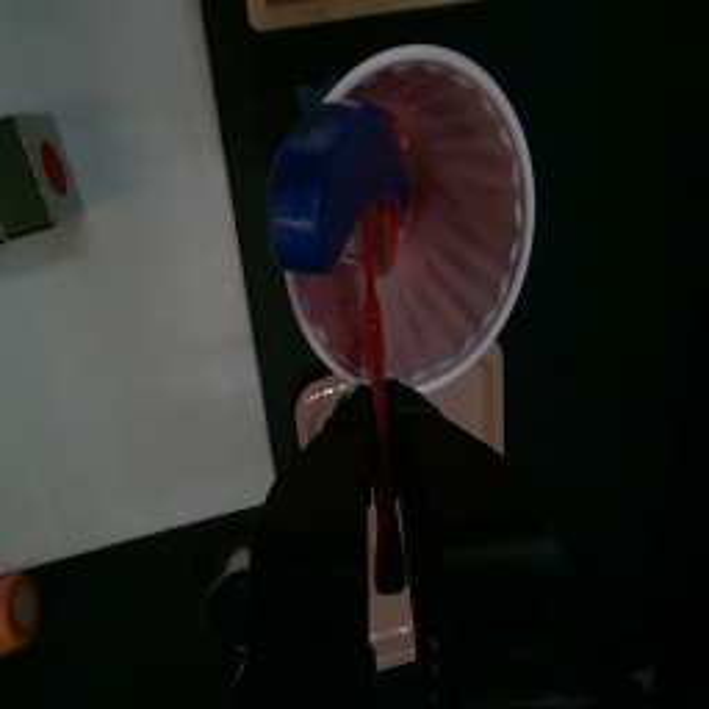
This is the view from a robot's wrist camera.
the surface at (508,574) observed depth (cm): 6.4
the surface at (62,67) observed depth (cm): 21.9
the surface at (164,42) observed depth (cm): 22.5
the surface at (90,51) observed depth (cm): 22.0
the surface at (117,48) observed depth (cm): 22.2
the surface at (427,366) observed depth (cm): 19.6
